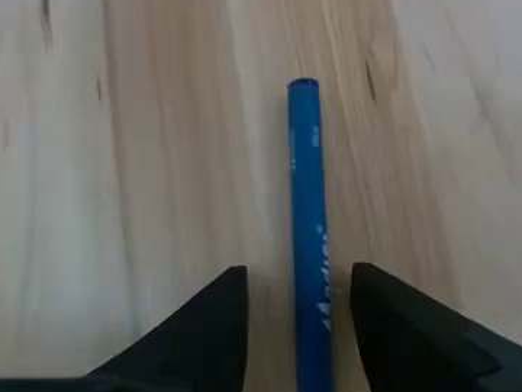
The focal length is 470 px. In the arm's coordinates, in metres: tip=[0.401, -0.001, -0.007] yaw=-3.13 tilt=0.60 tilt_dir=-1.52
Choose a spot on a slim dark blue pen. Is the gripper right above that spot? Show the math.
Slim dark blue pen: at (309, 201)
Spot straight below the gripper: (297, 285)
Error right in the image ≈ 0.002 m
Error up in the image ≈ 0.017 m
Image right, in the arm's axes = (cos(yaw), sin(yaw)) = (cos(-3.13), sin(-3.13)) = (-1.000, -0.012)
Image up, in the arm's axes = (-sin(yaw), cos(yaw)) = (0.012, -1.000)
Move = error right × image right + error up × image up = 0.002 × (-1.000, -0.012) + 0.017 × (0.012, -1.000) = (-0.002, -0.017) m
Goal = tip + move = (0.401, -0.001) + (-0.002, -0.017) = (0.399, -0.018) m
Distance to move = √((-0.002)² + (-0.017)²) = 0.017 m
Lined up (within 0.02 m)? 0.017 < 0.02, so yes
